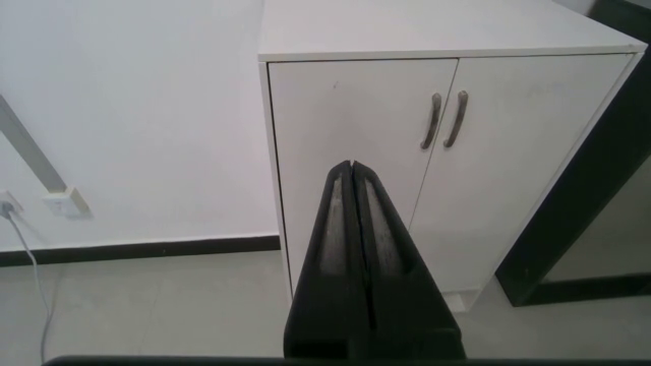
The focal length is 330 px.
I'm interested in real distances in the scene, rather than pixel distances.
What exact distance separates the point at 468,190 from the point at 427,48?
0.953 ft

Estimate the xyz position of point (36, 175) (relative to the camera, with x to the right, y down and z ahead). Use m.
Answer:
(-0.690, -0.030, 0.793)

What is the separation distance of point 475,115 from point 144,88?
638 millimetres

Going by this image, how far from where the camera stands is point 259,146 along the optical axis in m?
0.819

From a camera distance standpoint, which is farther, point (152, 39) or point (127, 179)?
point (127, 179)

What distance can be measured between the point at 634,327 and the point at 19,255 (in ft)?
6.066

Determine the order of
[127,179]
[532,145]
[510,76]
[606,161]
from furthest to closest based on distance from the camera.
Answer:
[127,179] → [606,161] → [532,145] → [510,76]

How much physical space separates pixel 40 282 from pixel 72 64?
0.739 meters

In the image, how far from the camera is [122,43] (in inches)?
24.80

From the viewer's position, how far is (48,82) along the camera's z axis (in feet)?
2.191

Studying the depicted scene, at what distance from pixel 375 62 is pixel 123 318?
38.49 inches

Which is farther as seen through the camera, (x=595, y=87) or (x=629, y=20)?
(x=629, y=20)

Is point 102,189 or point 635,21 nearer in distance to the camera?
point 635,21

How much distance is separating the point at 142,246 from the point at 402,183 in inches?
33.57

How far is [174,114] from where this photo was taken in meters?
0.739

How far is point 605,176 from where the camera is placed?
2.154 ft

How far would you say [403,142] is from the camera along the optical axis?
0.505 metres

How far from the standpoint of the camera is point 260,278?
40.59 inches

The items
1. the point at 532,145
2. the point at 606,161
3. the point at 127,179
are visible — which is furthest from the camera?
the point at 127,179

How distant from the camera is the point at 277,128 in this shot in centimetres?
45.3

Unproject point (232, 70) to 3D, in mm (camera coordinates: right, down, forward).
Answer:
(-190, -240, 685)

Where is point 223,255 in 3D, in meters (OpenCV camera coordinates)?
(-0.329, 0.220, 1.081)

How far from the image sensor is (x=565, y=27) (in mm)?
479
